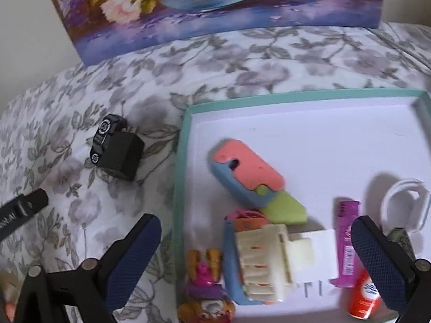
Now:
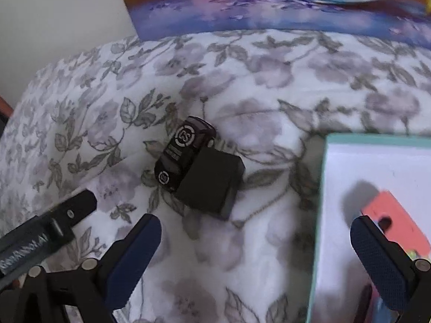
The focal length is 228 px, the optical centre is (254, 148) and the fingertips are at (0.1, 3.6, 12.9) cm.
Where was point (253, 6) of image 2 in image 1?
[158, 25]
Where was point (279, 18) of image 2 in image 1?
[178, 31]
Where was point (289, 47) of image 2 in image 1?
[184, 52]
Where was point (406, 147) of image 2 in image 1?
[256, 106]
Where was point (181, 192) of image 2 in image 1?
[101, 162]
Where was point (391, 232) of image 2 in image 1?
[237, 169]
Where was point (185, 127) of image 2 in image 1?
[104, 121]
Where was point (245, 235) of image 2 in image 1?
[144, 189]
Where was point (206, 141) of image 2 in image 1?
[119, 128]
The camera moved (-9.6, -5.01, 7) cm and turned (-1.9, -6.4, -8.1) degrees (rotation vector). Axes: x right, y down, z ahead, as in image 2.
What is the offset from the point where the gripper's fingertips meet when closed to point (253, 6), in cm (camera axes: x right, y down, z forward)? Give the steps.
Match in image 1: (158, 25)
Lens distortion: too large to triangulate
Depth by eye ≈ 26.6 cm
Right of the camera ≈ -0.2 cm
Down from the camera ≈ -19.4 cm
From the fingertips = (right, down, depth) - fingertips = (-0.2, -19.4, 26.6) - (0.1, 3.6, 12.9) = (-0.3, -23.0, 13.7) cm
Between the fingers? no
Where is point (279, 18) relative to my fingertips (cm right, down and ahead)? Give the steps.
Match in image 1: (178, 31)
Lens distortion: too large to triangulate
Depth by eye ≈ 27.5 cm
Right of the camera ≈ 3.4 cm
Down from the camera ≈ -17.8 cm
From the fingertips = (right, down, depth) - fingertips = (3.4, -17.8, 27.5) - (0.1, 3.6, 12.9) = (3.3, -21.4, 14.6) cm
Between the fingers? no
